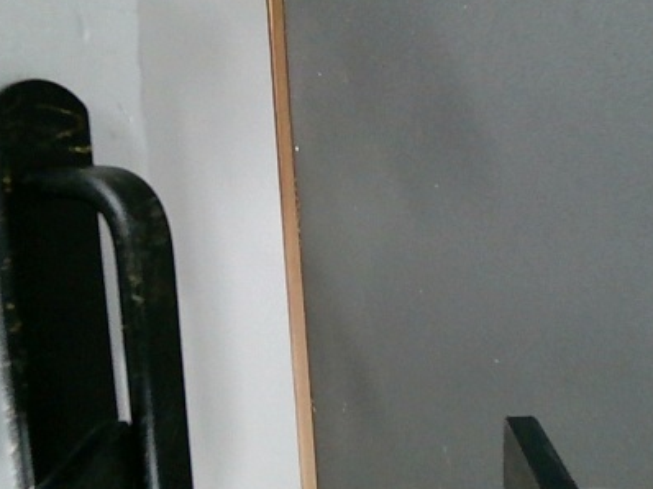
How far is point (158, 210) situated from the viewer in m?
0.141

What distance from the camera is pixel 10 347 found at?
154 millimetres

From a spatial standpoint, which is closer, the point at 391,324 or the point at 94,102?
the point at 94,102

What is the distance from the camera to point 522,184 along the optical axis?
26.0 centimetres

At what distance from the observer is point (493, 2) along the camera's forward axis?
0.253 m

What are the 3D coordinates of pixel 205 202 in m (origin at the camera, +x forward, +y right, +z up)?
(0.243, -0.045, 0.016)

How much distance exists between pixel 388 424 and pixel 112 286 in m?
0.174

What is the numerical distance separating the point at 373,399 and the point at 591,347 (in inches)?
4.12

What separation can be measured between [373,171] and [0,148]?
0.554 ft

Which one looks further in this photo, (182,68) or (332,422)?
(332,422)

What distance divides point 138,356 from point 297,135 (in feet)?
0.597

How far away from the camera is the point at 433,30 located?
266mm

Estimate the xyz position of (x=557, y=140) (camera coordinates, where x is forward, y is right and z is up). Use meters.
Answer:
(0.251, 0.094, 0.042)

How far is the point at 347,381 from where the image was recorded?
31.2 centimetres

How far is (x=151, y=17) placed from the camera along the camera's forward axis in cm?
21.4

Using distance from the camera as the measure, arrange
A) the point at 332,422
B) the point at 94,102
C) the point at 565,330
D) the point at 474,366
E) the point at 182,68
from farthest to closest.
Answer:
the point at 332,422, the point at 474,366, the point at 565,330, the point at 182,68, the point at 94,102

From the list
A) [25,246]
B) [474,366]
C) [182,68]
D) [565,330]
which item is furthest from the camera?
[474,366]

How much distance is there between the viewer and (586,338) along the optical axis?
0.259m

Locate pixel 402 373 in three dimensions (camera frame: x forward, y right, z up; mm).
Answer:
(299, 36, -60)

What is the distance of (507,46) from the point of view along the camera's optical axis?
0.832 ft

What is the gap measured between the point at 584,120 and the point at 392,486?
0.630ft

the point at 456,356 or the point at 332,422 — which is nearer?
the point at 456,356

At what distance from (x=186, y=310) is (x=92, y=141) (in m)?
0.078
